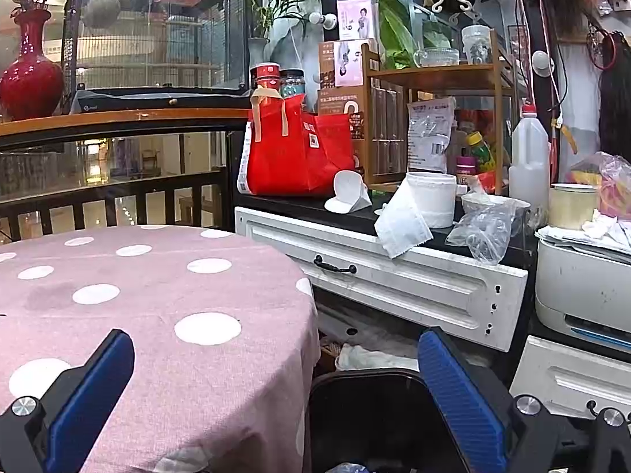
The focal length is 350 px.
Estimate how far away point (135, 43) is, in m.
0.935
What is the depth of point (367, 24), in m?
0.919
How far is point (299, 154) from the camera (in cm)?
83.8
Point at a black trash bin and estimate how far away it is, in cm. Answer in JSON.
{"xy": [380, 419], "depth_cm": 53.7}
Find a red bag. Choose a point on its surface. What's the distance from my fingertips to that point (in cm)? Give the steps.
Where the fingertips would meet: at (280, 331), depth: about 12.9 cm
Red bag: at (291, 160), depth: about 85.7 cm
Ahead = object depth - fingertip depth = 85.7 - 12.9 = 72.8 cm
Right of the fingertips: about 3.2 cm
Down from the fingertips: about -21.6 cm
Straight-line distance = sqrt(ahead^2 + right^2 + down^2) = sqrt(72.8^2 + 3.2^2 + (-21.6)^2) = 76.0 cm
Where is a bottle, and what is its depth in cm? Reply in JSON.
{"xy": [530, 170], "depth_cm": 56.0}
